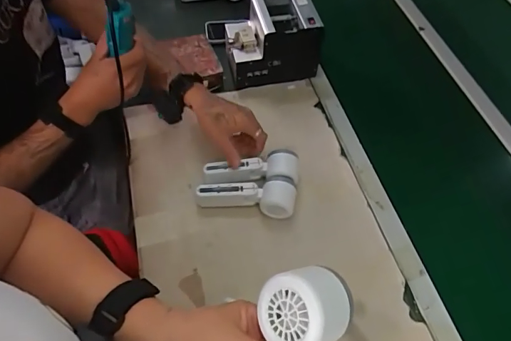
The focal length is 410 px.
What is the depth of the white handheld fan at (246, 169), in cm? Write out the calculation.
Edges: (203, 167), (298, 166)
Actual span ≈ 17.5 cm
Span in pixels = √((298 − 203)² + (167 − 166)²) = 95 px
Distance from the camera = focal length × actual span / span in pixels = 410 × 17.5 / 95 = 75.5 cm
